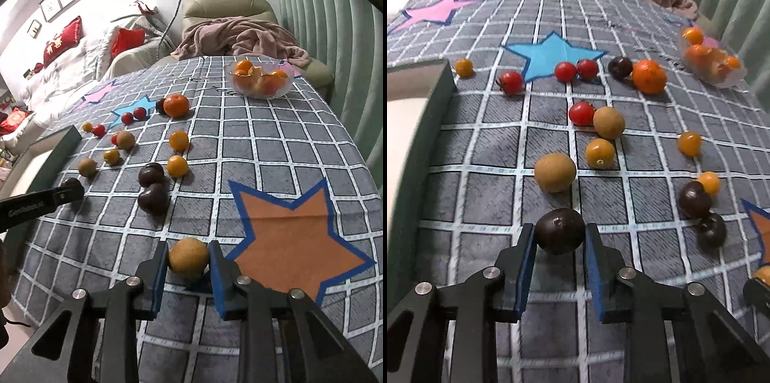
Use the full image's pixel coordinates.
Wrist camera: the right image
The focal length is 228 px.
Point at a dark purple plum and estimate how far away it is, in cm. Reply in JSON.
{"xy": [560, 235], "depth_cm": 10.8}
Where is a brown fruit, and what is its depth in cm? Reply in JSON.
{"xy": [555, 172], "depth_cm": 13.9}
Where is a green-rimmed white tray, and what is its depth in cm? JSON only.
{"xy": [426, 156], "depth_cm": 14.8}
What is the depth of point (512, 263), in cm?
8.7
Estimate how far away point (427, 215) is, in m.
0.133
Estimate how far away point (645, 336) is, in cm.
4.8
